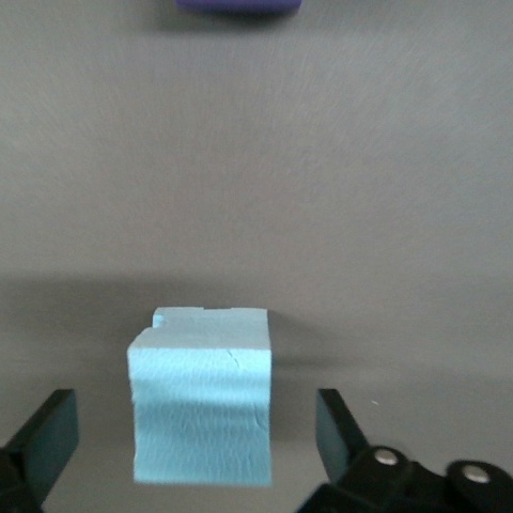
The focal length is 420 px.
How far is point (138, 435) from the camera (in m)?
0.159
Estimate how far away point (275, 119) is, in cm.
21.8
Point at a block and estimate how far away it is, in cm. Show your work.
Location: (202, 363)
Edges: (133, 397), (269, 397)
Size in pixels = 269 - 133 = 136 px
Actual size ≈ 5.2 cm
Distance from the camera = focal length * actual size / size in pixels = 420 * 5.2 / 136 = 16.1 cm
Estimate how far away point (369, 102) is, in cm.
21.5
